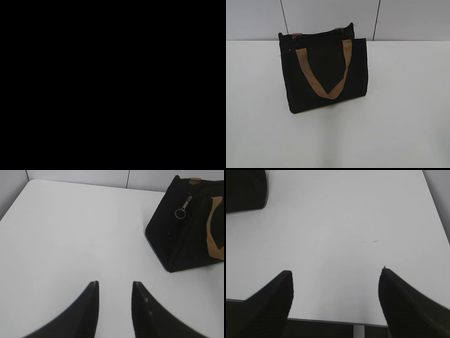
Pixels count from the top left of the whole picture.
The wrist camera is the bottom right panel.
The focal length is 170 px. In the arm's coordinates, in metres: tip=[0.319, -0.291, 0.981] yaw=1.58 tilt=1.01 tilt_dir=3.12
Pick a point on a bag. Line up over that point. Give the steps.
Bag: at (245, 189)
Where the gripper would land: (330, 328)
Offset right in the picture: about -0.193 m
Offset up in the picture: about 0.282 m
Picture right, in the arm's axes = (cos(yaw), sin(yaw)) = (cos(1.58), sin(1.58)) = (-0.009, 1.000)
Picture up, in the arm's axes = (-sin(yaw), cos(yaw)) = (-1.000, -0.009)
Move = offset right * picture right + offset up * picture up = -0.193 * (-0.009, 1.000) + 0.282 * (-1.000, -0.009) = (-0.280, -0.196) m
New position = tip + move = (0.319, -0.291) + (-0.280, -0.196) = (0.039, -0.487) m
Distance to move = sqrt((-0.280)^2 + (-0.196)^2) = 0.342 m
Lined up before moving (within 0.02 m)? 0.342 >= 0.02, so no
